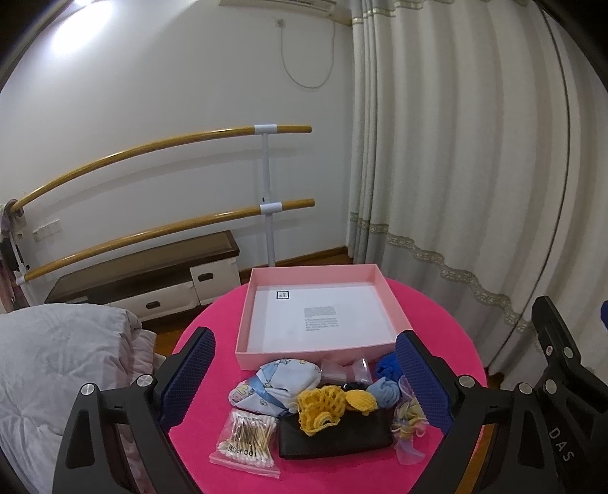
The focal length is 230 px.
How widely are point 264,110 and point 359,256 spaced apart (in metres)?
1.283

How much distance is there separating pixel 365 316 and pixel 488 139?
103.8cm

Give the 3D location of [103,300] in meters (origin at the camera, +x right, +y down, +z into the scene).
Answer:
(-1.180, 0.193, 1.040)

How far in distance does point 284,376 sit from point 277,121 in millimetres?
1638

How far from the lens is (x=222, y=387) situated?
29.9 centimetres

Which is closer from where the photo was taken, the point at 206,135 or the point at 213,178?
the point at 206,135

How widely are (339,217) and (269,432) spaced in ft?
6.220

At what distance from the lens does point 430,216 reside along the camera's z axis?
119.0cm

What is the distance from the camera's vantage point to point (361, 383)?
0.278 meters

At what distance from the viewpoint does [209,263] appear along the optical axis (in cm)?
128.7

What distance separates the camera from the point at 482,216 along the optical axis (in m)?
0.932

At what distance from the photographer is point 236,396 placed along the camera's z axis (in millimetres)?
278

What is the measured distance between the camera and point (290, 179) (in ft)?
5.508

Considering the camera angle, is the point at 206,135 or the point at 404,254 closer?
the point at 206,135

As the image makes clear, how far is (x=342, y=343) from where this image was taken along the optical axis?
0.374m

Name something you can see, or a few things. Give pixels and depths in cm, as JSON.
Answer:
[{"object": "round table", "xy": [210, 446], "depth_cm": 21.6}, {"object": "black pouch", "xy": [334, 437], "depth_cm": 22.8}, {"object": "light blue ball", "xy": [386, 393], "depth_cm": 25.7}, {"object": "shallow pink box", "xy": [323, 350], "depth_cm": 31.1}, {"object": "pale printed cloth", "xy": [274, 384], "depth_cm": 27.9}]

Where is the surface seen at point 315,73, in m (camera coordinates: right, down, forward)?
(0.070, -1.424, 1.371)
